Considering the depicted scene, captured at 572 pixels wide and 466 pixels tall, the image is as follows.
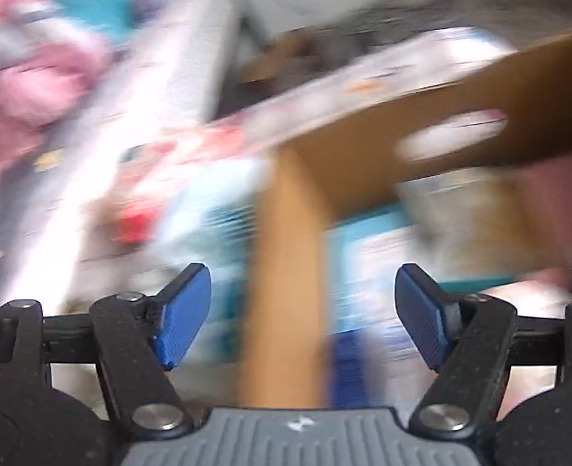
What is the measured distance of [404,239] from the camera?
378 millimetres

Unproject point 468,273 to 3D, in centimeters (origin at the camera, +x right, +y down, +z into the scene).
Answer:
(12.6, 3.0, 32.3)

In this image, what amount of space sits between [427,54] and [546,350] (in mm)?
563

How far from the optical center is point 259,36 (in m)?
1.955

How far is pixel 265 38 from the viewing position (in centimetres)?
198.9

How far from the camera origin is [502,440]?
2.09 inches

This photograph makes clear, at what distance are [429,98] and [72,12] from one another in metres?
1.376

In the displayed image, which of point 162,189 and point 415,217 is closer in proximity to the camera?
point 415,217

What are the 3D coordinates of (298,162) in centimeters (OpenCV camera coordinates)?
(1.0, -5.8, 39.9)

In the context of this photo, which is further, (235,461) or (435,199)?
(435,199)

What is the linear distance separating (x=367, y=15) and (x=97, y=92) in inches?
46.15

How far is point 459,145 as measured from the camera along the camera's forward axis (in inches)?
14.85

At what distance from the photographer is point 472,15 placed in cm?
142.9

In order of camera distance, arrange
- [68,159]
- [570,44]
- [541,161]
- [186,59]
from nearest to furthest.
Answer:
1. [570,44]
2. [541,161]
3. [68,159]
4. [186,59]

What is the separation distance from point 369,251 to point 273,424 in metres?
0.338

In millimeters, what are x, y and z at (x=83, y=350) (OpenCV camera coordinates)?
(-40, 24, 89)

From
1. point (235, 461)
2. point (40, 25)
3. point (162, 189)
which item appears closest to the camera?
point (235, 461)

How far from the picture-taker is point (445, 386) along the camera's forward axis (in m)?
0.069

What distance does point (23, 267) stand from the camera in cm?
59.7

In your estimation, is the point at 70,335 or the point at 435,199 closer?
the point at 70,335

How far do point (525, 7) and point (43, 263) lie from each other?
1.523m

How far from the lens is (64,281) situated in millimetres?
632

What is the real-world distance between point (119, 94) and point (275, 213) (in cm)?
74.4
